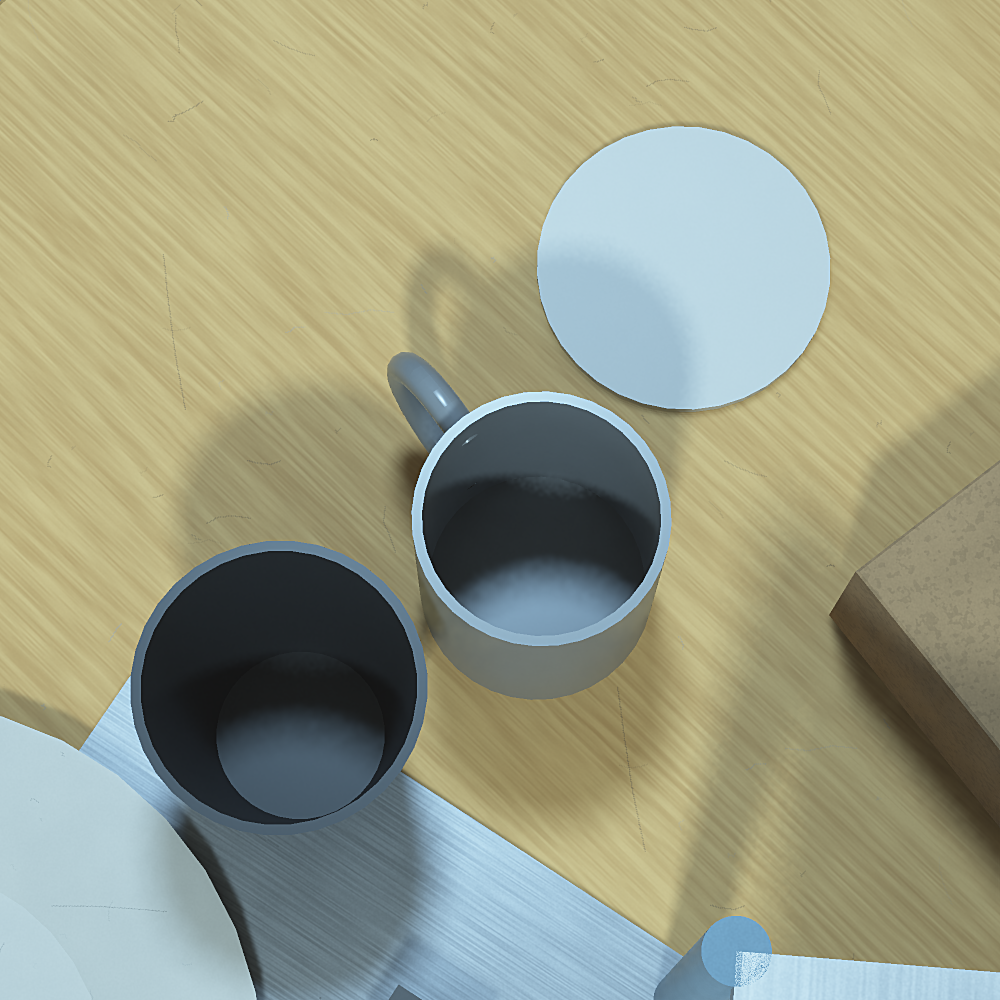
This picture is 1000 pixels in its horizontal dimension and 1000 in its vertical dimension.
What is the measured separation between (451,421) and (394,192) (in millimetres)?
138

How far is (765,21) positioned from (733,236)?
0.077 m

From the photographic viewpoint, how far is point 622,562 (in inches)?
40.34

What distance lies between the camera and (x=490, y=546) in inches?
40.38

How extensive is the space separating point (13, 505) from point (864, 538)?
27.7cm

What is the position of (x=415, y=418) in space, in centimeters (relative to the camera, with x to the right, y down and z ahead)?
(-2.7, -2.6, 100.0)

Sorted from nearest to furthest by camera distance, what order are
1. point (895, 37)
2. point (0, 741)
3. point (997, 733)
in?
point (997, 733)
point (0, 741)
point (895, 37)

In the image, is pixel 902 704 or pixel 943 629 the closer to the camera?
pixel 943 629

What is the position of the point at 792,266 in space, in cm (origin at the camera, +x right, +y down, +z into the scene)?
(9.6, -7.7, 104.5)

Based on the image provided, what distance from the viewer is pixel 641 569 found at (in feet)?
3.360

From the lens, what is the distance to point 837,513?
103.2 cm

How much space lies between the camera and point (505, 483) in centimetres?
103.0

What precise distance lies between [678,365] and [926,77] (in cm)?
13.1

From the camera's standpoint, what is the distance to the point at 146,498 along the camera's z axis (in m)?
1.033

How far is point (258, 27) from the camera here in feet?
3.497

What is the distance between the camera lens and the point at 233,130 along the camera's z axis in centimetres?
105.8

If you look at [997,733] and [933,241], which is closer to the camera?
[997,733]
